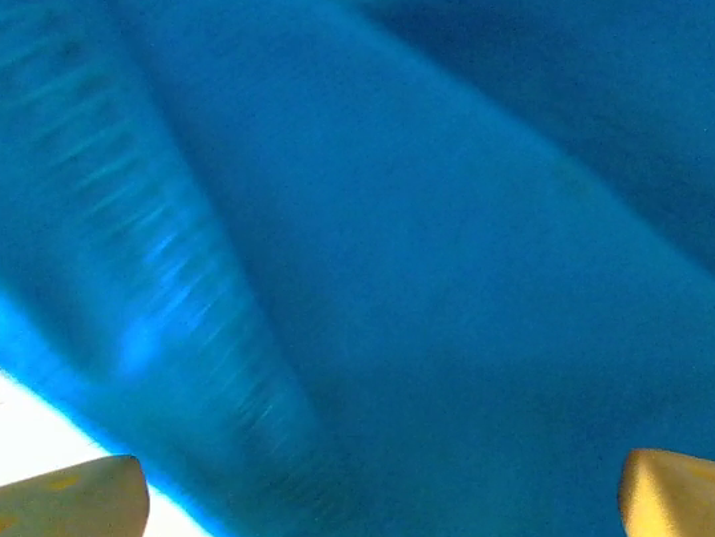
Check whether the distance from the camera to the point at (363, 305) is below 230 millimeters. (yes/no)
yes
Say the depth of the point at (560, 60).
156 millimeters
From the point at (108, 267), how far is the point at (500, 426)?
126 millimeters
